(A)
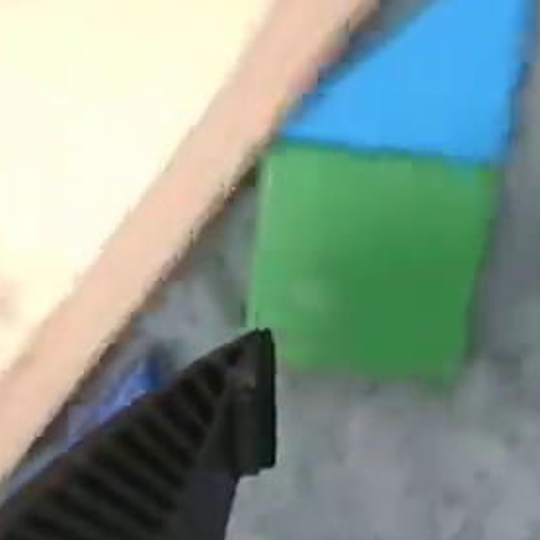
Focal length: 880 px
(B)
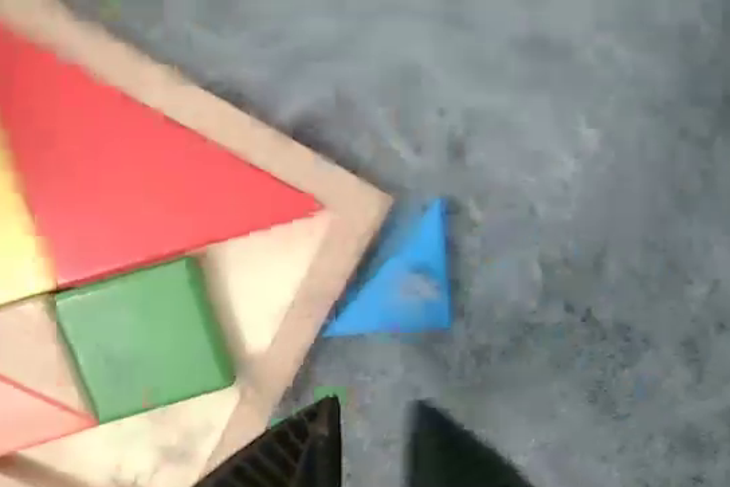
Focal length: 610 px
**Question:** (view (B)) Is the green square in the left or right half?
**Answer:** left

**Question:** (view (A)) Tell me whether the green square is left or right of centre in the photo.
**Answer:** right

